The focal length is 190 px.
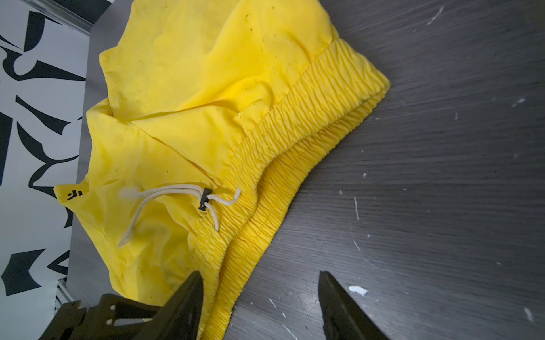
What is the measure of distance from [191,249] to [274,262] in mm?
100

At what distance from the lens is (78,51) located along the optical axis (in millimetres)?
606

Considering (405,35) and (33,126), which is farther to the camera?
(33,126)

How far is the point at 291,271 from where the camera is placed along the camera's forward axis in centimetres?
17.4

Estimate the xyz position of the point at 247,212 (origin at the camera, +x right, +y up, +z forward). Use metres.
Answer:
(-0.013, -0.038, 0.191)

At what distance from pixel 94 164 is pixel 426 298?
511mm

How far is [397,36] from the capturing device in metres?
0.144

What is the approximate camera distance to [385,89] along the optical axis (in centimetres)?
13.6

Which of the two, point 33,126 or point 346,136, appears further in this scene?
point 33,126

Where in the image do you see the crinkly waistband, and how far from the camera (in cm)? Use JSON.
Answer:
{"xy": [294, 132], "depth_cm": 15.5}

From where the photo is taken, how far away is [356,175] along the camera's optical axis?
15.1 centimetres

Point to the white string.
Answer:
(166, 191)

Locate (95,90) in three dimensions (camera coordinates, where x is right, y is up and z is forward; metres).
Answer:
(-0.441, 0.206, 0.513)

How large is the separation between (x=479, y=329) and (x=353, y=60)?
17.0 centimetres

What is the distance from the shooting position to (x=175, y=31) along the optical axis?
0.291m

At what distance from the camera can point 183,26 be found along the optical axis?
0.906 ft

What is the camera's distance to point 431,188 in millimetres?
125

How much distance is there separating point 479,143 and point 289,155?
0.386 ft

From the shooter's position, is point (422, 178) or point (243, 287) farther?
point (243, 287)
